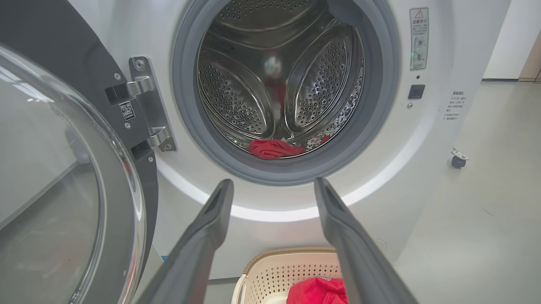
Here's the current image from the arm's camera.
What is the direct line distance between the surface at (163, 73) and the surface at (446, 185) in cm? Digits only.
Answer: 100.6
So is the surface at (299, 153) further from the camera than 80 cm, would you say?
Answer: nope
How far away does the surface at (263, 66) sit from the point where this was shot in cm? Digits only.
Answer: 58.4
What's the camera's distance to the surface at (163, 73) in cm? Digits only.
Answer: 27.0
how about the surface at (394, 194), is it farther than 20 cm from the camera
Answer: yep
